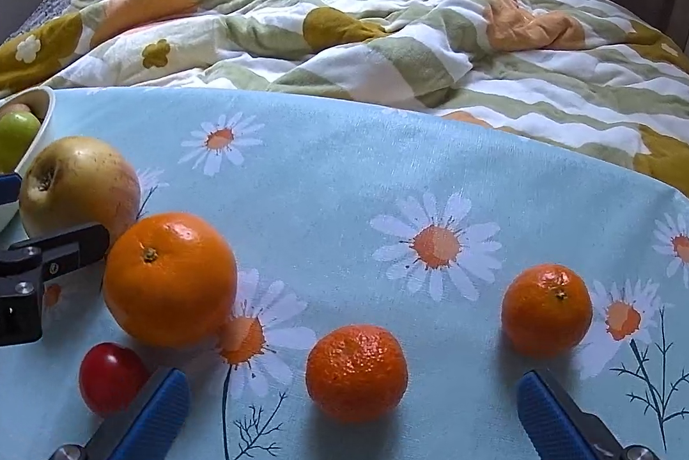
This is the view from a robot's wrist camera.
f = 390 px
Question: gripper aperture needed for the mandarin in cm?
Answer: 3.4 cm

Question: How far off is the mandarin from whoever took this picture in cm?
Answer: 12.2 cm

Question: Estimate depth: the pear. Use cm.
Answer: 15.3 cm

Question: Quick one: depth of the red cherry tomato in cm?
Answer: 13.2 cm

